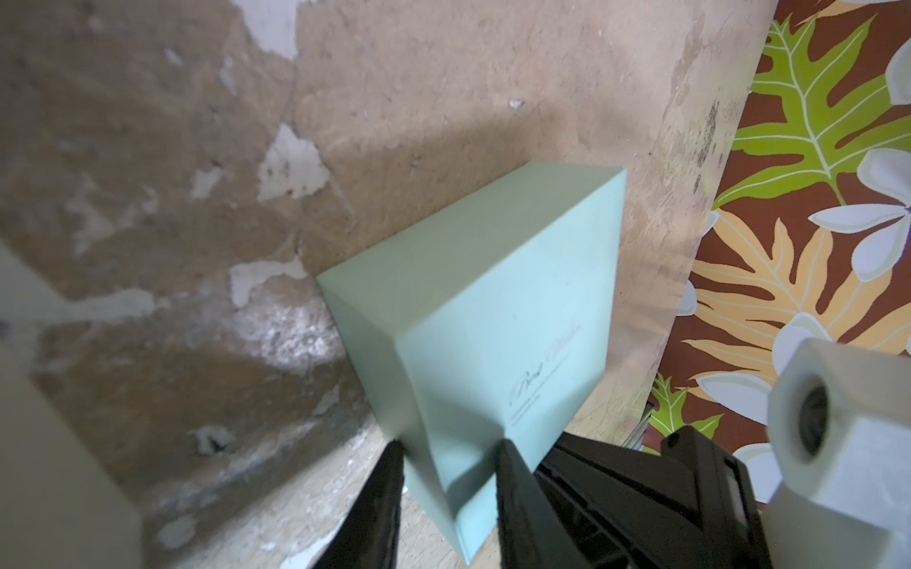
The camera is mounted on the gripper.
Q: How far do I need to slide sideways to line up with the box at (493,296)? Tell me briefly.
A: 1 centimeter right or so.
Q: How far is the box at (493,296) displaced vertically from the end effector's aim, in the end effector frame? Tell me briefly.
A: Around 5 centimeters up, I think.
